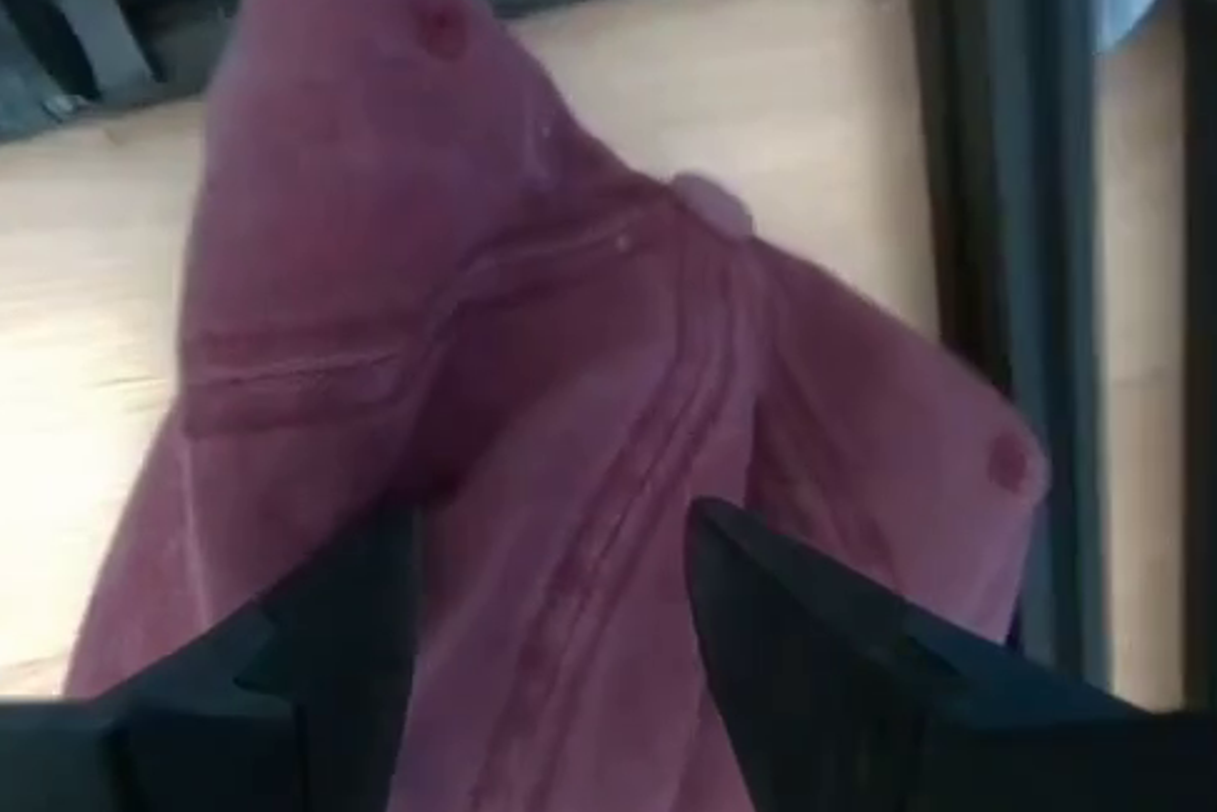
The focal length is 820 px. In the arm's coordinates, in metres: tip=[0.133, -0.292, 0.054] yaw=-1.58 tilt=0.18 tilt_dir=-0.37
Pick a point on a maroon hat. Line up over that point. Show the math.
Maroon hat: pixel (543, 383)
Where the gripper would land: (547, 493)
Error right in the picture ≈ 0.000 m
Error up in the picture ≈ 0.016 m
Picture right, in the arm's axes = (cos(yaw), sin(yaw)) = (cos(-1.58), sin(-1.58)) = (-0.009, -1.000)
Picture up, in the arm's axes = (-sin(yaw), cos(yaw)) = (1.000, -0.009)
Move = error right × picture right + error up × picture up = 0.000 × (-0.009, -1.000) + 0.016 × (1.000, -0.009) = (0.016, 0.000) m
Target = tip + move = (0.133, -0.292) + (0.016, 0.000) = (0.149, -0.292) m
Length of the move = √(0.016² + 0.000²) = 0.016 m
Lined up to begin with (within 0.02 m)? 0.016 < 0.02, so yes
